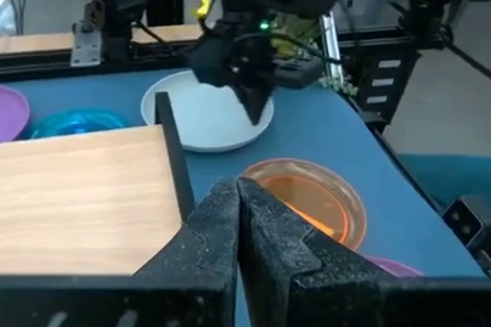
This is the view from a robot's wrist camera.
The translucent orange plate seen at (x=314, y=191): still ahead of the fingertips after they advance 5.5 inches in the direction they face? Yes
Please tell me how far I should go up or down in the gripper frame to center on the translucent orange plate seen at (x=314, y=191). Down 7.0 inches
